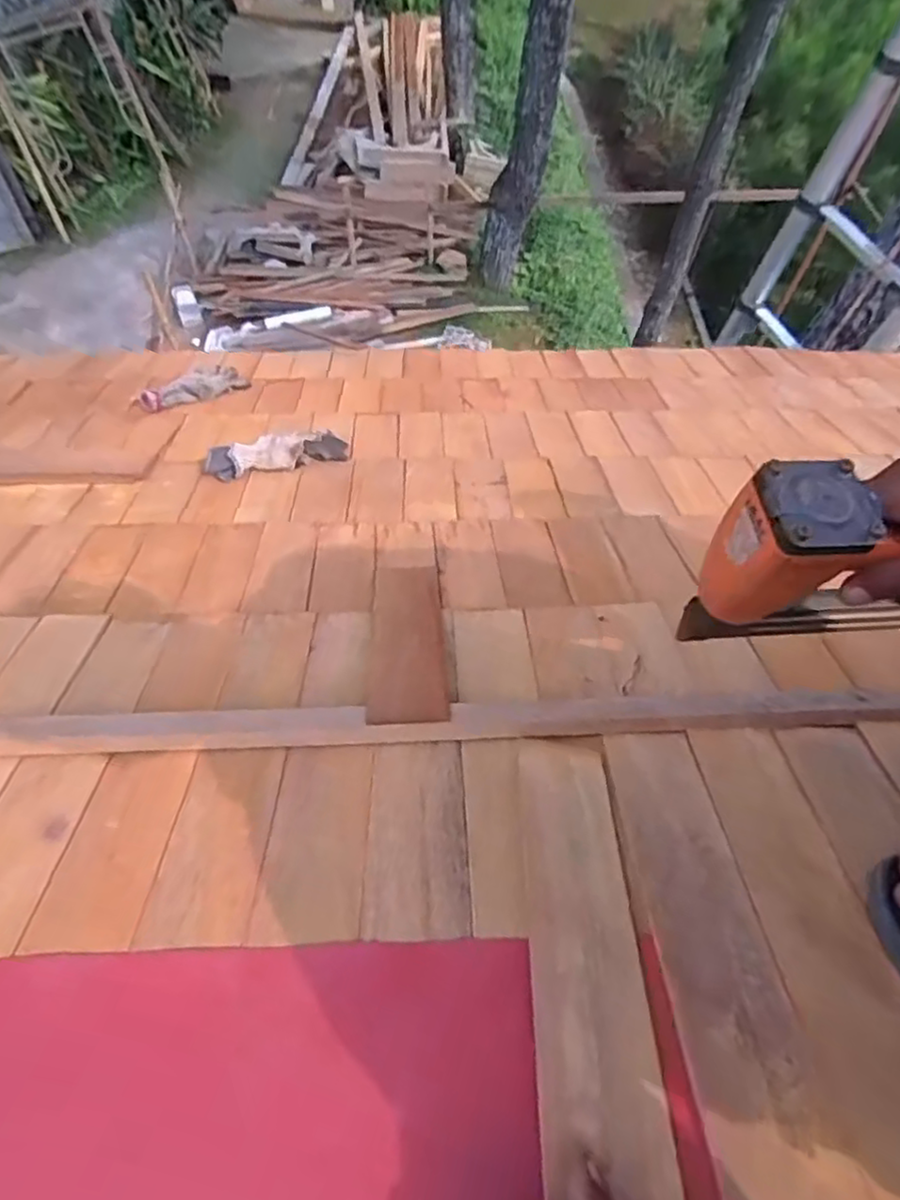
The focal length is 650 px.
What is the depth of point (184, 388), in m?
1.275
